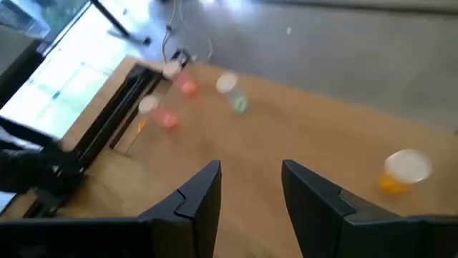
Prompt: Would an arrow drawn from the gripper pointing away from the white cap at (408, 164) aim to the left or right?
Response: left

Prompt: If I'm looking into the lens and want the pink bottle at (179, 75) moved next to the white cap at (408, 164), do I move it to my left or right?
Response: left

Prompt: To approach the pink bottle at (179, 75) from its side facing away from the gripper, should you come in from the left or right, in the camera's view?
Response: left

